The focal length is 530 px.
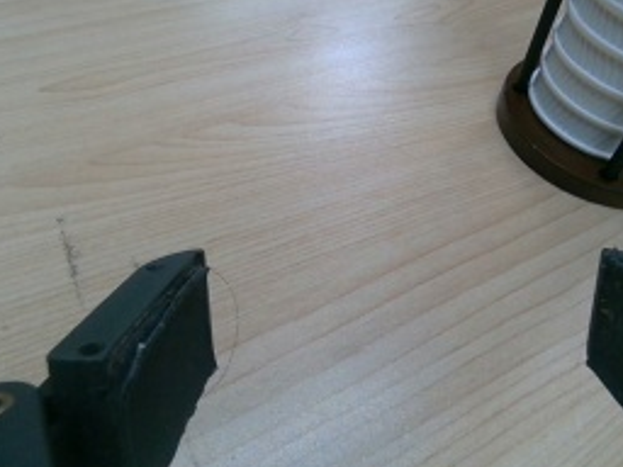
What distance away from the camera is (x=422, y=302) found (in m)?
0.194

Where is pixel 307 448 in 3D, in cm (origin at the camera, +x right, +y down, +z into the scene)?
(-0.1, 6.6, 16.0)

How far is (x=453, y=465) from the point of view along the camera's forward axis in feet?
0.519

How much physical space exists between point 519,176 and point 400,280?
8.6 cm

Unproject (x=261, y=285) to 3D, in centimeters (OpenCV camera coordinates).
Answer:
(-1.8, 1.9, 19.5)

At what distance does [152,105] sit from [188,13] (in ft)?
0.263

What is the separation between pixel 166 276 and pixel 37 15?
0.265m

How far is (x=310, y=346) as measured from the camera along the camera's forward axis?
0.594ft

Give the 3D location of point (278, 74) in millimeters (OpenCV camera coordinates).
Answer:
(-16, -81, 273)

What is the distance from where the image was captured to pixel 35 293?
0.188 metres

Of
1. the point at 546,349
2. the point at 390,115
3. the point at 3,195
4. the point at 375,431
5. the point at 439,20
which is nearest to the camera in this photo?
the point at 375,431

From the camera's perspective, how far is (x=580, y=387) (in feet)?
0.576

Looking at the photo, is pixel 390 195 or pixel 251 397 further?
pixel 390 195

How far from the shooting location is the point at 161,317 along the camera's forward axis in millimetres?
79

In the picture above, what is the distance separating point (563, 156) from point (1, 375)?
0.234m

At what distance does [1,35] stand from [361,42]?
0.604 feet

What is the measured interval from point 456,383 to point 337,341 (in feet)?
0.141

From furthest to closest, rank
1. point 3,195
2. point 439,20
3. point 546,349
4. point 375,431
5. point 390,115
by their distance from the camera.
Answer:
point 439,20 > point 390,115 > point 3,195 > point 546,349 > point 375,431

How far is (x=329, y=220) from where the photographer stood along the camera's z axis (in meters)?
0.216

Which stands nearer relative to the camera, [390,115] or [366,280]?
[366,280]

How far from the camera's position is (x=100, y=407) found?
2.60 inches

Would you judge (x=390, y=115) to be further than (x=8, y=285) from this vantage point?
Yes

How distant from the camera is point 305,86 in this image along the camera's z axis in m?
0.268
